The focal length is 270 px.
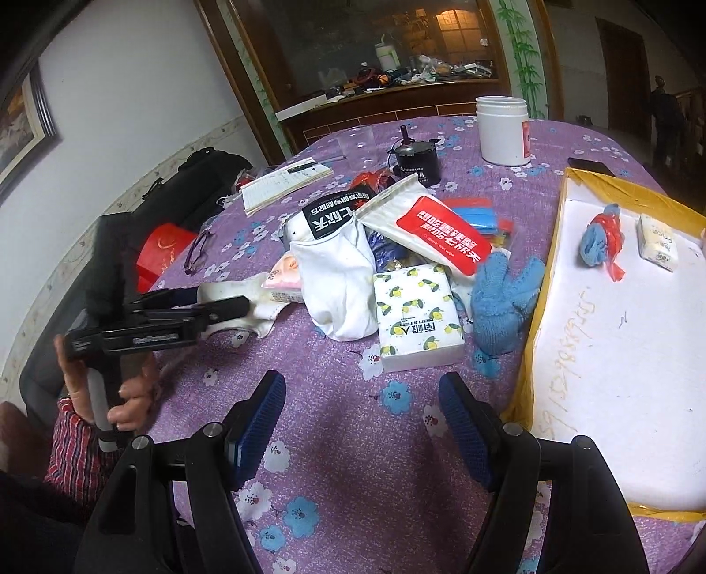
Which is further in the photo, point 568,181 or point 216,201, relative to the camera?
point 216,201

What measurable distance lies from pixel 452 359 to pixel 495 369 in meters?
0.03

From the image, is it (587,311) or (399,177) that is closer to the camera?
(587,311)

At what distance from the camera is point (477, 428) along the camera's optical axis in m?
0.07

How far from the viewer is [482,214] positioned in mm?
206

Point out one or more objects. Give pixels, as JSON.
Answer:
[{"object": "white tray", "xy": [618, 375]}]

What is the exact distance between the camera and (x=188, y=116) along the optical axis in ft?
3.72

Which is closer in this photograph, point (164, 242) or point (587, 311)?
point (587, 311)

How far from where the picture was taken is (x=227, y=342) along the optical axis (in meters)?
0.25

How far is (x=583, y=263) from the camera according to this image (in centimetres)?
17.8

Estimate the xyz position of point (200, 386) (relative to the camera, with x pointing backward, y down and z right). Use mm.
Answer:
(-217, 77, -150)

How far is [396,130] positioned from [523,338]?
0.62 metres

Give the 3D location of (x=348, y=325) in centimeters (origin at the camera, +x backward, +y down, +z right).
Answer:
(-19.0, 1.4, -0.8)

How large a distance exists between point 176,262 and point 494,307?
21.63 inches

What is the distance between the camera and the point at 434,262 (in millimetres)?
196

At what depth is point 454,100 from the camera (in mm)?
896

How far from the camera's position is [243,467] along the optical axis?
2.55 inches

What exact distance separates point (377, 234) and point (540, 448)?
0.21m
